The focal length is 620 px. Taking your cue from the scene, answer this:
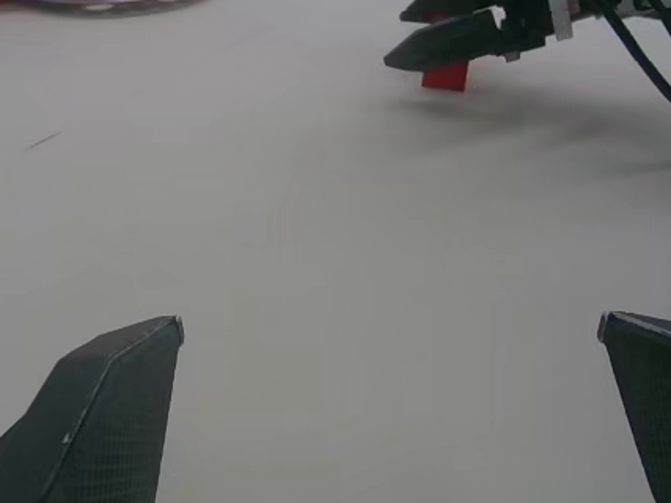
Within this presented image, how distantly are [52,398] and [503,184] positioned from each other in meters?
0.29

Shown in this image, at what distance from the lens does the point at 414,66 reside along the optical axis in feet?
1.36

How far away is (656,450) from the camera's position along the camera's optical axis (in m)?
0.08

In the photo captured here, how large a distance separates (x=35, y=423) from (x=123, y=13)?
22.88 inches

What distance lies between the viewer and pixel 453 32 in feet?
1.30

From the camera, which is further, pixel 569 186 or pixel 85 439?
pixel 569 186

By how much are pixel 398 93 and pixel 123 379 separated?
0.38m

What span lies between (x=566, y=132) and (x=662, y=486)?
33.2 centimetres

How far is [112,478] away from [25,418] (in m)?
0.01

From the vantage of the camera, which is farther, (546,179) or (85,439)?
(546,179)

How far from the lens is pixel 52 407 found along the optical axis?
0.214 feet

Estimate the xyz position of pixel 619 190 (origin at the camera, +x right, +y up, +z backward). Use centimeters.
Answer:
(14.9, 3.2, -32.9)

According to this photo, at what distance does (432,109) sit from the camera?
0.41m

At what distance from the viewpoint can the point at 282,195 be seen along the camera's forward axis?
1.035 ft

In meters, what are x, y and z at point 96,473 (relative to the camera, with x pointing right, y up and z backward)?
(-0.026, -0.024, -0.064)

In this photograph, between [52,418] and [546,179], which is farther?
[546,179]

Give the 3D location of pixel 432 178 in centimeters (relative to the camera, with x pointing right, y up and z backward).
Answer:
(5.2, 3.9, -33.6)

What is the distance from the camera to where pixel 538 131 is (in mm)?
384

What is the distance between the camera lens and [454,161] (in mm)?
351

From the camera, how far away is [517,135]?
37.8 centimetres

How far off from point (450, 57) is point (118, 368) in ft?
1.22
